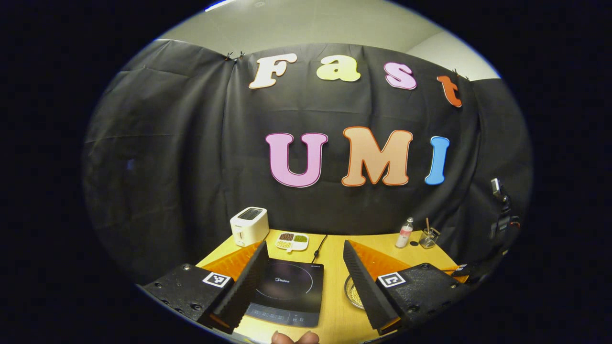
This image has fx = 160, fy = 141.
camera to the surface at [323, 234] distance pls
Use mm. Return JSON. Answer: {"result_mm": 780}
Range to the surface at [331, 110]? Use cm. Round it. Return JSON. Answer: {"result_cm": 66}
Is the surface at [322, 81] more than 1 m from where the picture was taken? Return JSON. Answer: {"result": false}
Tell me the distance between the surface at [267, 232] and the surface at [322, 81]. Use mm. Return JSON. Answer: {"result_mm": 946}
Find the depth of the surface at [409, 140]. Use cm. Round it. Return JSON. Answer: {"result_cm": 60}
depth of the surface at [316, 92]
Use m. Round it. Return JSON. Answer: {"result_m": 0.66}
